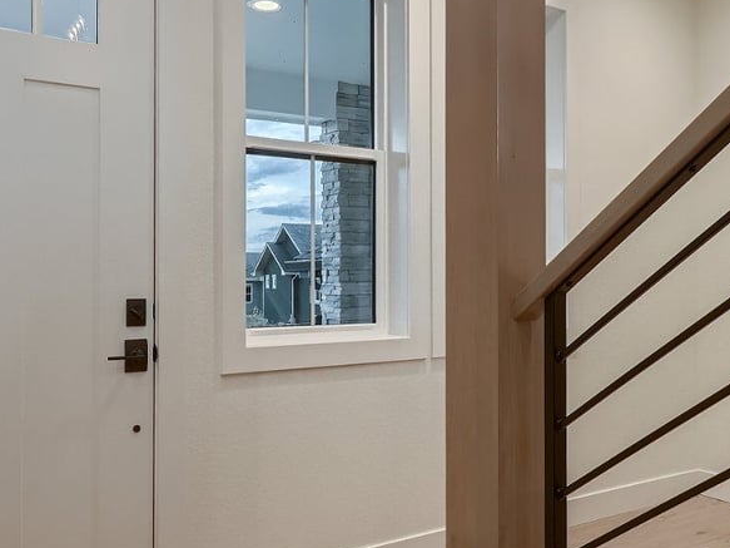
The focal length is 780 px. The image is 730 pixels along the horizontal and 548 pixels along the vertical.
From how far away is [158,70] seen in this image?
2389mm

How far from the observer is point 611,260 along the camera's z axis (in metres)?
3.52

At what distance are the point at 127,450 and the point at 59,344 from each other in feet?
1.26

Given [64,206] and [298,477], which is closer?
[64,206]

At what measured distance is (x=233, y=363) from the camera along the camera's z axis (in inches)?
101

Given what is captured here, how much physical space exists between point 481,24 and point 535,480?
0.84 metres

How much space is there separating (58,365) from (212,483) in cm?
64

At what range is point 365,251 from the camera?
301 centimetres

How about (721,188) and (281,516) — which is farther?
(721,188)

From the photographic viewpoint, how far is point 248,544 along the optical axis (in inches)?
102

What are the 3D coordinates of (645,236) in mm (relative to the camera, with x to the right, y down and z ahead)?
(1284, -176, 3596)

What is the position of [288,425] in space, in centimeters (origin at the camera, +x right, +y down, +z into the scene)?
(-26, 52, 269)

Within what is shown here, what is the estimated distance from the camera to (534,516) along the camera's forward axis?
142 cm

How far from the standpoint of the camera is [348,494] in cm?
282

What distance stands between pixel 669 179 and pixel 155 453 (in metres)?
1.80

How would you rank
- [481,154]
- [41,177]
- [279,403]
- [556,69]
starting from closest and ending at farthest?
1. [481,154]
2. [41,177]
3. [279,403]
4. [556,69]

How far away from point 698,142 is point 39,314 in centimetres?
183

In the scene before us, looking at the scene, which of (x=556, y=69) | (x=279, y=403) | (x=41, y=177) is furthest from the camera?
(x=556, y=69)

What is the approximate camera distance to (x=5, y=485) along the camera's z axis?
7.17ft

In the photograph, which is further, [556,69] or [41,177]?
[556,69]

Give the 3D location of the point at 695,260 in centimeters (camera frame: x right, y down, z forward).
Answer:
(158, -7, 377)

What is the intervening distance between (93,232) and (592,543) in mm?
1634

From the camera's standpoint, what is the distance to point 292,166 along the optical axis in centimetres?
282
